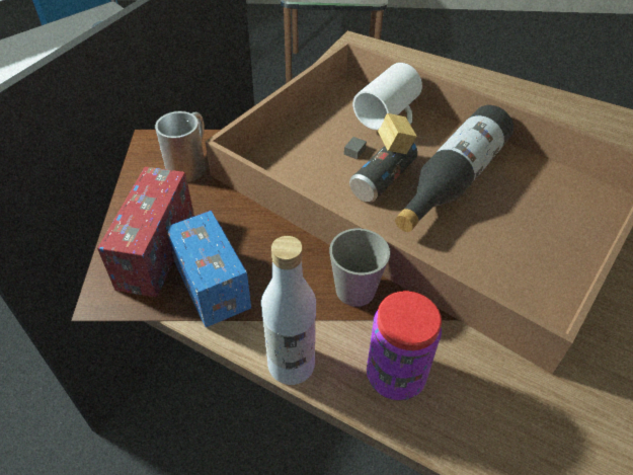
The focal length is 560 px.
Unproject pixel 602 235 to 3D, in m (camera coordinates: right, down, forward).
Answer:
(0.438, -0.004, 0.877)

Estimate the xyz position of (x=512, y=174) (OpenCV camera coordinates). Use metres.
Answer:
(0.335, -0.107, 0.965)

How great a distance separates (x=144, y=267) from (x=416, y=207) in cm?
39.7

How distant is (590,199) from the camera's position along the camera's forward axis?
0.929 meters

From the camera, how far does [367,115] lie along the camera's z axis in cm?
102.3

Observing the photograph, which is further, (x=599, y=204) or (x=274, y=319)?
(x=599, y=204)

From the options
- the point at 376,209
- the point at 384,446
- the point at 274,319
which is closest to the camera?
the point at 274,319

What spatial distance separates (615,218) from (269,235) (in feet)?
1.789

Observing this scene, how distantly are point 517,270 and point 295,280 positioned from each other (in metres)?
0.402

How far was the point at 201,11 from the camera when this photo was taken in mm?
1246

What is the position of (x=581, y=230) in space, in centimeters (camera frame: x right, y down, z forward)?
(41.1, -1.1, 88.3)

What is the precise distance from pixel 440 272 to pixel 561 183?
0.355 m

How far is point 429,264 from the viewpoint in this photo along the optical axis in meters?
0.743

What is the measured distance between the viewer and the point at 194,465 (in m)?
1.502

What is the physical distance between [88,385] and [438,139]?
3.417ft

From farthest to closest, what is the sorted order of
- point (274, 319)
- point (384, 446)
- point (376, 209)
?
point (376, 209)
point (384, 446)
point (274, 319)

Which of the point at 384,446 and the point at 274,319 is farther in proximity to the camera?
the point at 384,446

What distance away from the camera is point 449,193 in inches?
34.13

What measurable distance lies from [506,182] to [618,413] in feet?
1.310

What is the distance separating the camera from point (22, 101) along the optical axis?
92.6cm

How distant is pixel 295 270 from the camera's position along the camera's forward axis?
56.7cm

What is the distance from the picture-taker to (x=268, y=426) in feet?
5.158
